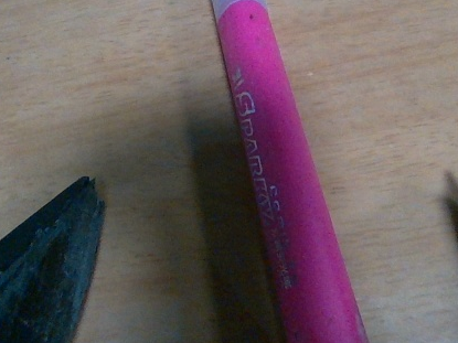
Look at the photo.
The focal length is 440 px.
Operator: Straight-line distance, gripper fingertips to the pink marker in mm? No need to be exact. Digits only.
Robot: 31
